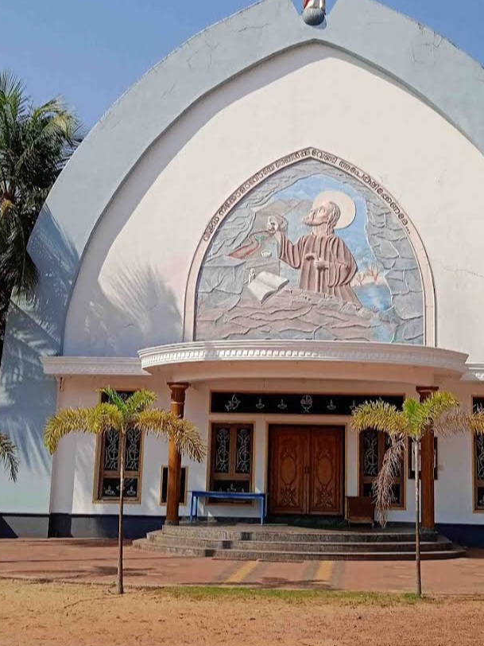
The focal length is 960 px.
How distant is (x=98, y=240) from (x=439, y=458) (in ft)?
26.4

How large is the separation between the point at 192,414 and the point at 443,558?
219 inches

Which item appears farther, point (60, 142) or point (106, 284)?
point (60, 142)

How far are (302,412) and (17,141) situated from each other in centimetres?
1024

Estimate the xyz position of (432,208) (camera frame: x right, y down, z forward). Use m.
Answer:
(3.80, -2.27, 18.89)

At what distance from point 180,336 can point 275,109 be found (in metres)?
5.14

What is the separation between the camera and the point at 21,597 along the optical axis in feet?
35.2

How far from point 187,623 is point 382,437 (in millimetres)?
9792

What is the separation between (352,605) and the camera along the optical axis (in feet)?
34.2

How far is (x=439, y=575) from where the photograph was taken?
13.5 m

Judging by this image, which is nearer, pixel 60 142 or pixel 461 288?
pixel 461 288

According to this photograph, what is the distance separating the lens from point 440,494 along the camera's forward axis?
18.1 meters

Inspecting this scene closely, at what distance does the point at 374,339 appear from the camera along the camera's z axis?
1814 cm

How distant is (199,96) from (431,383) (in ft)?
25.0

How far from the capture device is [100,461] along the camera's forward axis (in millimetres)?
18849

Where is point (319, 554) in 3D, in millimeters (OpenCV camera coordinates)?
(1230, 3678, 15307)

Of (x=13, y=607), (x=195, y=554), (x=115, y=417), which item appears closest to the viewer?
(x=13, y=607)

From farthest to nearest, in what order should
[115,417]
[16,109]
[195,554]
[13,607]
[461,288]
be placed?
[16,109], [461,288], [195,554], [115,417], [13,607]

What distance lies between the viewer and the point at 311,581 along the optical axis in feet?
40.9

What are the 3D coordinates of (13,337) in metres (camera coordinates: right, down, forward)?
(-4.51, 0.28, 19.30)

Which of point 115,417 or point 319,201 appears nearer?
point 115,417

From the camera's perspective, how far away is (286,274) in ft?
61.2

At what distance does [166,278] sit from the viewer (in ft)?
63.1
